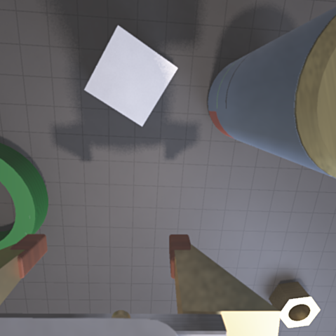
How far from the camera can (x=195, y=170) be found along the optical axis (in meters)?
0.201

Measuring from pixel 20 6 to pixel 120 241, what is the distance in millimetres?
215

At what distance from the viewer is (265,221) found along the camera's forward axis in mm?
222

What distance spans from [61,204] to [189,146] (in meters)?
0.133

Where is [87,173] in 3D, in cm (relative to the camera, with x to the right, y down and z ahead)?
(-7.5, 0.5, 19.4)

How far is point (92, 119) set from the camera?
0.593ft

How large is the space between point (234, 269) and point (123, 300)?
0.418 ft

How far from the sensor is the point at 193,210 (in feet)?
0.698

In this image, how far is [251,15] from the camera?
16.9 cm

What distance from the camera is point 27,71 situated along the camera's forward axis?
166 mm

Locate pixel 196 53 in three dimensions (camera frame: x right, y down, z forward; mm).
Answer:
(23, -93, 173)

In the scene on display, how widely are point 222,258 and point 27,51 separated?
0.861ft

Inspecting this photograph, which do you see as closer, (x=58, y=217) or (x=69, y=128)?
(x=69, y=128)

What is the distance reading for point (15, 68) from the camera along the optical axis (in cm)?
16.5

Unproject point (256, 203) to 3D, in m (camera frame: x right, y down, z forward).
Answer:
(0.088, 0.035, 0.216)

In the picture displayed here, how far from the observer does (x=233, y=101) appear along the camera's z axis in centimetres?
12.5

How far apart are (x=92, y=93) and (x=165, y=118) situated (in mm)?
69

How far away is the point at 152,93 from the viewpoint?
13.8cm

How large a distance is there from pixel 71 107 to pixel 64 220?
10.9 centimetres
